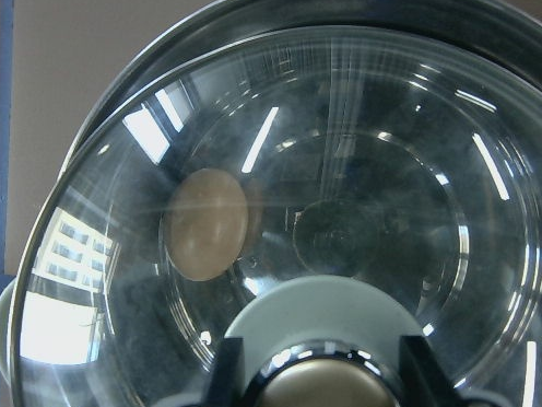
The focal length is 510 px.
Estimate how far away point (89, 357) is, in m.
0.206
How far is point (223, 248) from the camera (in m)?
0.261
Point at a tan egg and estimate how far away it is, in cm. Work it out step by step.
Position in the image: (205, 219)
Edges: (205, 169), (205, 279)
Size in pixels = 279 − 169 = 110 px
Physical size ≈ 5.8 cm
Depth = focal length × physical size / size in pixels = 510 × 5.8 / 110 = 26.9 cm
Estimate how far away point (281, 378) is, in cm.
13.4
